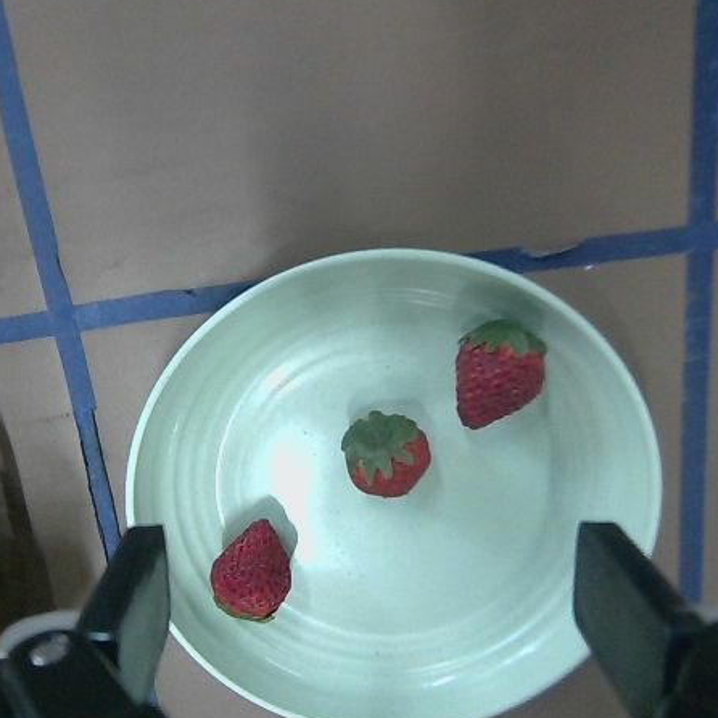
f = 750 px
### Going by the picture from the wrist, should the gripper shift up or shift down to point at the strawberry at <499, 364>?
Judging by the wrist camera, the tool tip reaches alignment with the strawberry at <499, 364> by moving up.

